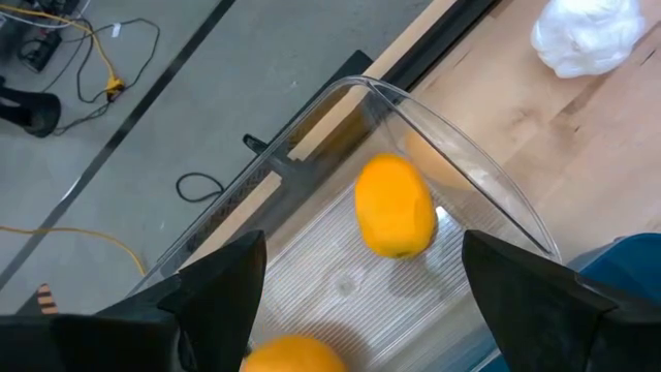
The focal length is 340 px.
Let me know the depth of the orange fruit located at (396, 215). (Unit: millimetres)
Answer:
That's 217 millimeters.
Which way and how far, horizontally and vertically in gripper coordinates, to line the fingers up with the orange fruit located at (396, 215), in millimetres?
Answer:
The gripper should go 30 millimeters right and 34 millimeters down.
